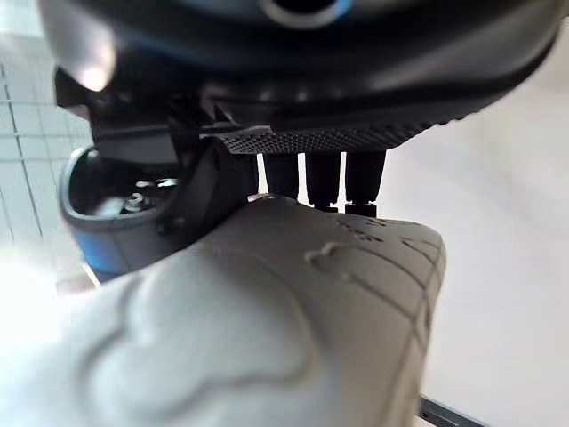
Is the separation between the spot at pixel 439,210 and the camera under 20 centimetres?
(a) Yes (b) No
(b)
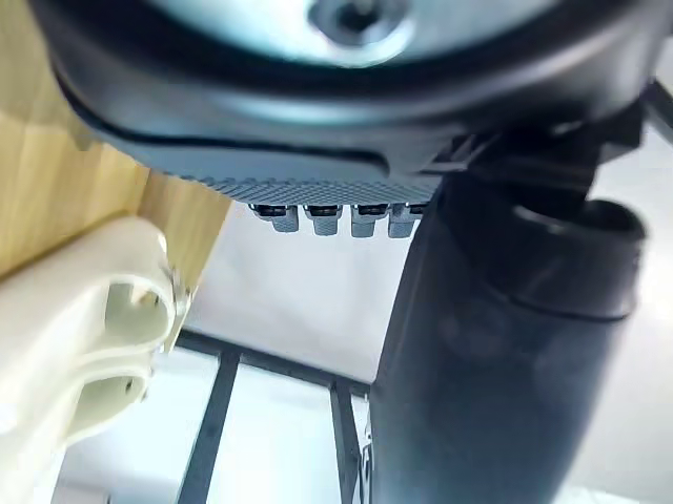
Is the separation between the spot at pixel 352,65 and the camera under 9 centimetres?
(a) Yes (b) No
(a)
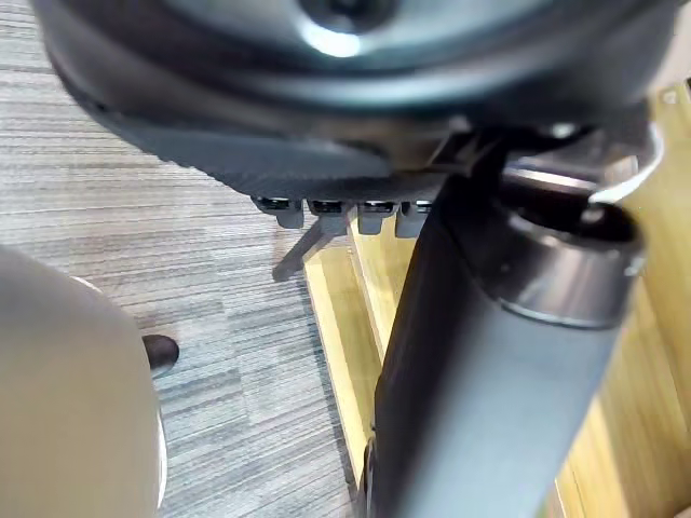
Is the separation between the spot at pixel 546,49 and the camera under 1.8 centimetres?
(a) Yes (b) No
(b)
